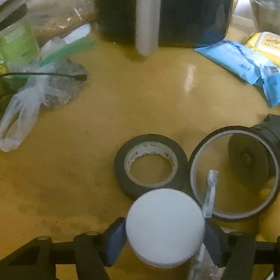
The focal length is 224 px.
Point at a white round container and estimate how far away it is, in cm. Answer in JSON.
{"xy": [165, 227], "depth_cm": 13.7}
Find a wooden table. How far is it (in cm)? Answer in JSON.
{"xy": [62, 167], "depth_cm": 23.0}
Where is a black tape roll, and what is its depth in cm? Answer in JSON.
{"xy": [151, 165], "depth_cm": 23.6}
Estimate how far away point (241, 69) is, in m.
0.308
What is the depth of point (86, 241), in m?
0.094
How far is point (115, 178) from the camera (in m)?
0.228
